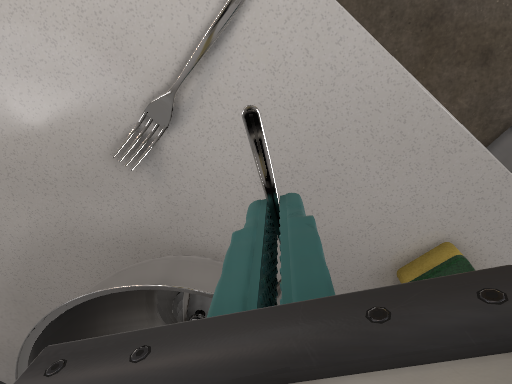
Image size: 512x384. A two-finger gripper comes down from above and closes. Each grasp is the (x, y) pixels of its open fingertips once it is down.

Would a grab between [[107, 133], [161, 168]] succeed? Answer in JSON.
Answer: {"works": true}

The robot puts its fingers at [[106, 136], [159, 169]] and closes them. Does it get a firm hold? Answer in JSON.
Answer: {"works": true}

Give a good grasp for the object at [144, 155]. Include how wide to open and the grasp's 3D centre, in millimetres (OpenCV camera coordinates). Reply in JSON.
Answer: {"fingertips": [[116, 131], [157, 162]], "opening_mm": 46, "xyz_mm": [-112, -42, 307]}

